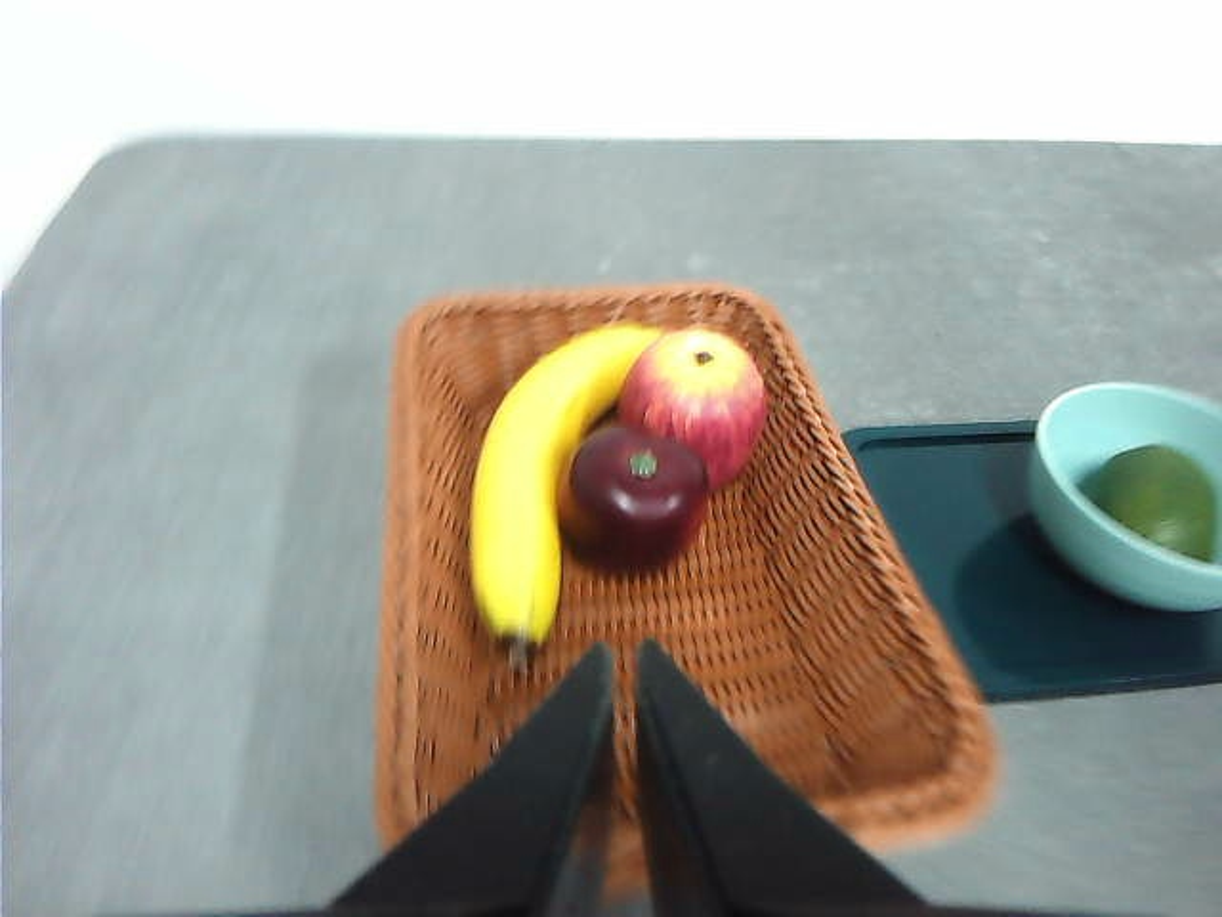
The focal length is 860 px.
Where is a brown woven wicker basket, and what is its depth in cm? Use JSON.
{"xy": [795, 612], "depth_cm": 36.5}
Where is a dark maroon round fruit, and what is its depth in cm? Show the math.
Location: (634, 488)
Endpoints: (561, 481), (702, 519)
Apparent span = sqrt((702 - 561)^2 + (519 - 481)^2) = 146 px
Real span: about 6.0 cm
Depth = focal length * real span / apparent span = 860 * 6.0 / 146 = 35.3 cm
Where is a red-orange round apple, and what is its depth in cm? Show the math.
Location: (694, 390)
Endpoints: (641, 354), (757, 438)
Apparent span = sqrt((757 - 641)^2 + (438 - 354)^2) = 143 px
Real span: about 6.5 cm
Depth = focal length * real span / apparent span = 860 * 6.5 / 143 = 39.1 cm
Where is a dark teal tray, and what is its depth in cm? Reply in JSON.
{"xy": [1033, 629], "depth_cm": 38.6}
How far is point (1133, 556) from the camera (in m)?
0.359
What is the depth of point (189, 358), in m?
0.491
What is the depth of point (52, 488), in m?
0.416
